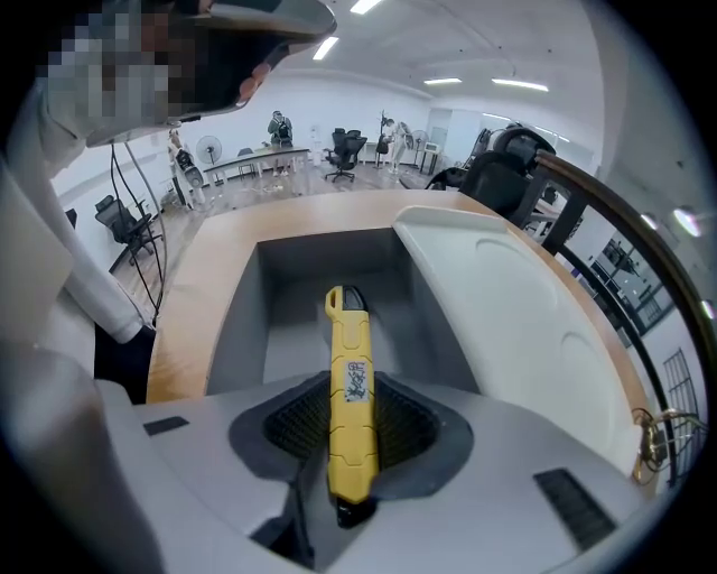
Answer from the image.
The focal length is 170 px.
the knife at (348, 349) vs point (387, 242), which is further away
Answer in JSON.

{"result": "point (387, 242)"}

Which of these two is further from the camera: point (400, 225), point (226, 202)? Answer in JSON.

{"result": "point (226, 202)"}

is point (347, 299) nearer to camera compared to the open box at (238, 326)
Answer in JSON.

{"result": false}

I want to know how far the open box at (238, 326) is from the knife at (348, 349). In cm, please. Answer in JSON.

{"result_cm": 7.4}

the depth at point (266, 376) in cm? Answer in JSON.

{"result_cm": 11.4}

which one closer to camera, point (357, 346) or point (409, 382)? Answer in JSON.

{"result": "point (409, 382)"}

